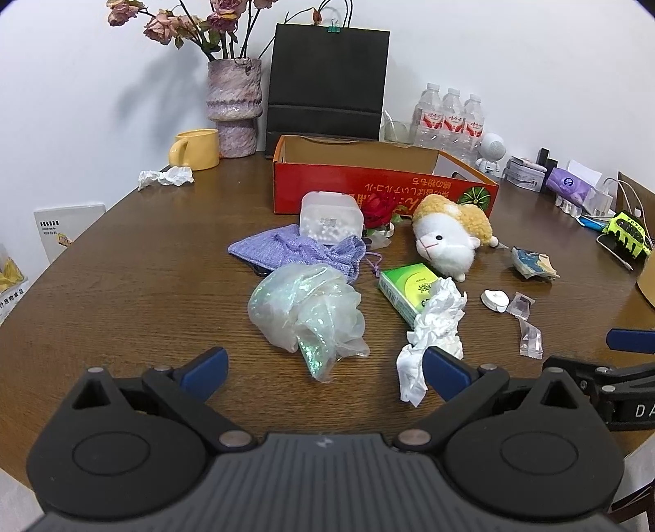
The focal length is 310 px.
Q1. Which of the two, the spot at x=413, y=123 or the spot at x=377, y=518, is further from the camera?
A1. The spot at x=413, y=123.

Q2. Compare the depth of the spot at x=320, y=329 and the spot at x=183, y=116. Which is farther?
A2. The spot at x=183, y=116.

Q3. Give me the depth of the spot at x=108, y=300. No need to be exact.
A3. 236 millimeters.

Q4. How far into the scene is the spot at x=476, y=145, counting from the camera? No need to be exact.
A4. 711 millimeters.

